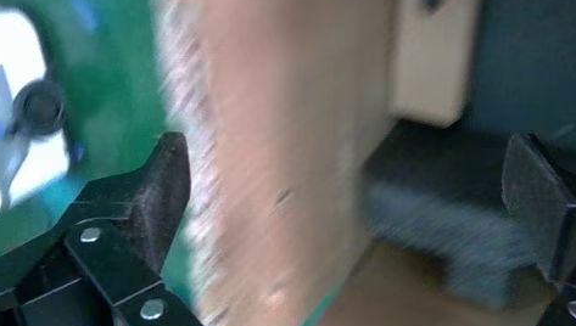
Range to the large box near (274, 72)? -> 0.272 m
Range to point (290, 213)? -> 0.328 m
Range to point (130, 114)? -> 1.741 m
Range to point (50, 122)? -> 1.755 m
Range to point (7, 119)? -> 1.651 m
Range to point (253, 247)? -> 0.305 m
